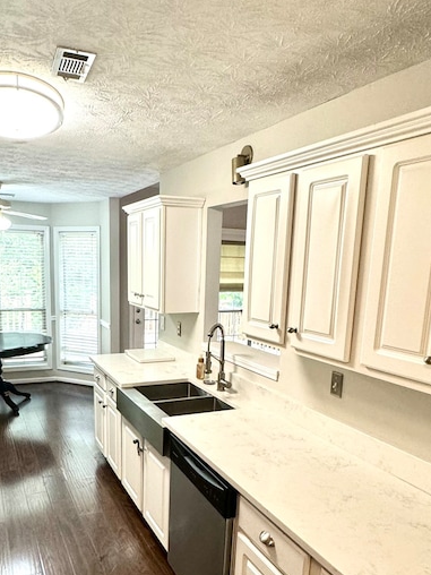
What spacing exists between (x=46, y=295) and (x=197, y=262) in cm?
377

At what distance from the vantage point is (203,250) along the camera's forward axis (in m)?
3.33

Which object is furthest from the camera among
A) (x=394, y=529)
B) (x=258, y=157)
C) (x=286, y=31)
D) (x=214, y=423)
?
(x=258, y=157)

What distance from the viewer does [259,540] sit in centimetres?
152

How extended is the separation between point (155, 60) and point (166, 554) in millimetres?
2535

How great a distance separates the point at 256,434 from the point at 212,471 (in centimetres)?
42

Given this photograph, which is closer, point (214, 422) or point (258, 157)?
point (214, 422)

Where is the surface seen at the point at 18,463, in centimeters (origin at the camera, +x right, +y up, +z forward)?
(-177, -159, 356)

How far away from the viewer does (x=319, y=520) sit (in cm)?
141

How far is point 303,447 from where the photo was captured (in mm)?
2043

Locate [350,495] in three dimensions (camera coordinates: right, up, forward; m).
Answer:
(0.52, -0.80, 1.61)

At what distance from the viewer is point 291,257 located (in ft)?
6.75

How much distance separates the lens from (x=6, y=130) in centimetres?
224

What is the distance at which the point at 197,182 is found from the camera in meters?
3.47

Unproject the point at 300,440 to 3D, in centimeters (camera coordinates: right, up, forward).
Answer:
(42, -78, 213)

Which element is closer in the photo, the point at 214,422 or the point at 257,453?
the point at 257,453

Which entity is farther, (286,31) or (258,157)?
(258,157)

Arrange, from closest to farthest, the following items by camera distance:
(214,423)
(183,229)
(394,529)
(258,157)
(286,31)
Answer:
(394,529), (286,31), (214,423), (258,157), (183,229)

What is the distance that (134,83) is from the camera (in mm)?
2083

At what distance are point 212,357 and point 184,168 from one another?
1556 mm

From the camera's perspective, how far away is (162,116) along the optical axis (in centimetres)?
253

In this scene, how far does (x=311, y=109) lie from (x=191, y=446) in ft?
5.83

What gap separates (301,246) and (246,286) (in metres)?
0.44
